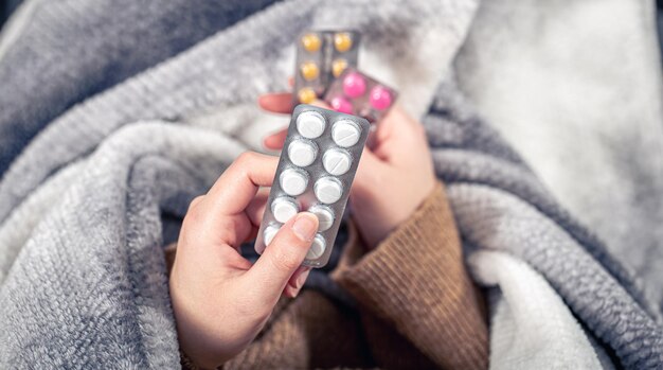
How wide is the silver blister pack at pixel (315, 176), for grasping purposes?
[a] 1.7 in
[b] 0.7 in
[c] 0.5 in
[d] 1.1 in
[a]
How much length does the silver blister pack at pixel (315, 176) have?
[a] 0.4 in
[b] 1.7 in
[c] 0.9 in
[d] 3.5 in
[d]
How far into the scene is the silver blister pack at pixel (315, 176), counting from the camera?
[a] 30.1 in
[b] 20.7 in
[b]
